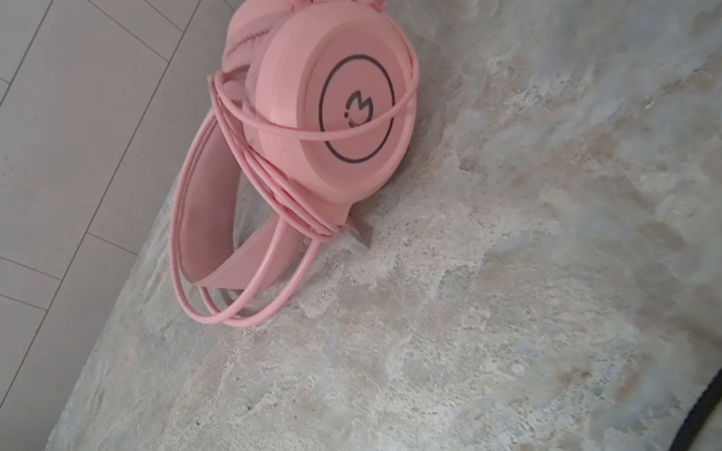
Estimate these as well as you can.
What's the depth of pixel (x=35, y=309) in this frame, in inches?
about 20 in
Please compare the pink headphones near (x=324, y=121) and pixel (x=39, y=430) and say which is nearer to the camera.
the pink headphones near (x=324, y=121)
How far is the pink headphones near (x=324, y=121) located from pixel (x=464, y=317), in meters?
about 0.12 m
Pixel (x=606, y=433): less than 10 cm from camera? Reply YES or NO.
NO
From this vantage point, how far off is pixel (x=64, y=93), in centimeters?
about 50 cm
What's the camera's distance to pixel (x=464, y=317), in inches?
about 9 in
